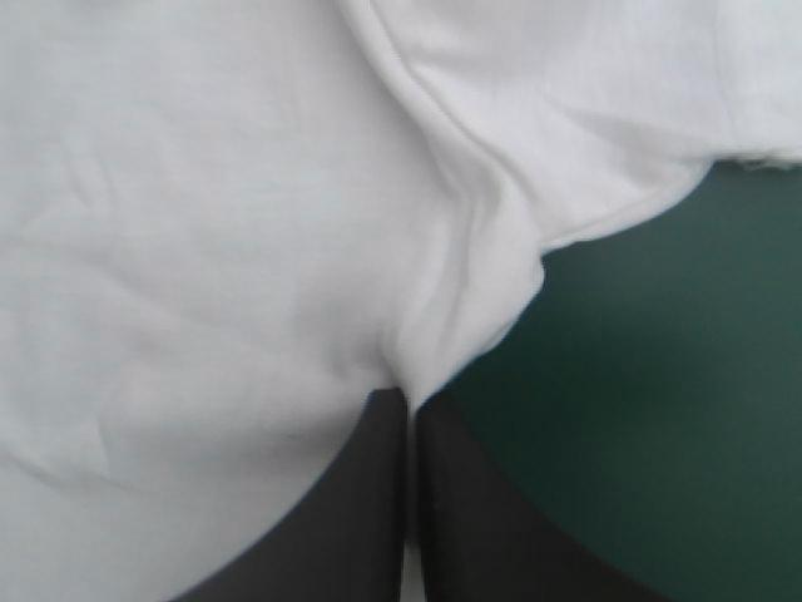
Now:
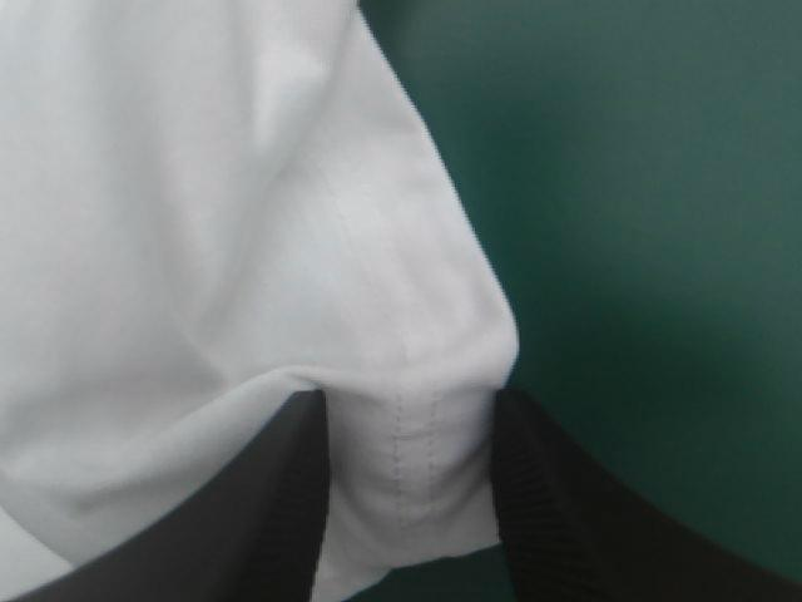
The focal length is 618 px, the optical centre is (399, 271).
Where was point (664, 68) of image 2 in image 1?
out of view
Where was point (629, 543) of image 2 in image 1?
on the gripper
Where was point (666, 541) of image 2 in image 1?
on the gripper
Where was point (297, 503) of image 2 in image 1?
on the gripper
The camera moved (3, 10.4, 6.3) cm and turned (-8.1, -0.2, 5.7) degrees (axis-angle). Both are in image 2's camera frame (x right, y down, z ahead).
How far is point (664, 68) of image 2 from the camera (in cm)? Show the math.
In image 1: out of view, so can't triangulate
Depth ≈ 10.7 cm
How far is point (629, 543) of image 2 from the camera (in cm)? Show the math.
In image 1: it moves with the camera, so can't triangulate
Depth ≈ 7.0 cm
